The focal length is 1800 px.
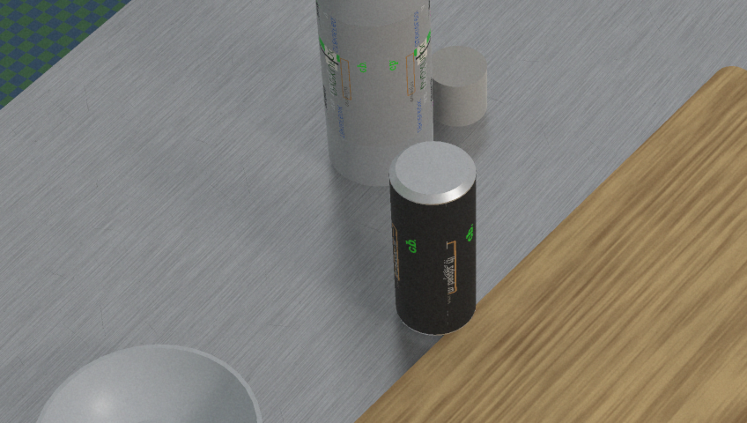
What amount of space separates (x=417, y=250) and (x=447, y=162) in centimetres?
5.9

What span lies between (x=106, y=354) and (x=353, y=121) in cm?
23.0

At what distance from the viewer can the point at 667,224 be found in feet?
4.050

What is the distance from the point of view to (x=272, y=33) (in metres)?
1.385

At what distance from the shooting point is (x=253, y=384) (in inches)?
45.56

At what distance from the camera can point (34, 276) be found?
4.028 ft

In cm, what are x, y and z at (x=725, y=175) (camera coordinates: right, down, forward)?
(24.7, -2.5, 126.3)

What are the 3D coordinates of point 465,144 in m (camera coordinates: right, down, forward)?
(0.066, -0.048, 1.295)

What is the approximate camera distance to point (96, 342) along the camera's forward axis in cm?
118.6

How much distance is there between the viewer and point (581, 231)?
1233mm

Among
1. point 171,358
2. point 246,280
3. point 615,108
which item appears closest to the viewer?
point 171,358

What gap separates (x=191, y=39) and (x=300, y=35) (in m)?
0.084

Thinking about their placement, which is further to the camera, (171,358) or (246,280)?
(246,280)

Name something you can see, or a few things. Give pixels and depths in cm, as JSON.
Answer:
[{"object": "can", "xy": [434, 236], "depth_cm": 110.1}]

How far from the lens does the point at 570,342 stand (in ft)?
3.834

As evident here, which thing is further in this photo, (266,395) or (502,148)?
(502,148)

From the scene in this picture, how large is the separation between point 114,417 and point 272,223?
0.194m

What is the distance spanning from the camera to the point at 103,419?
1.129 metres
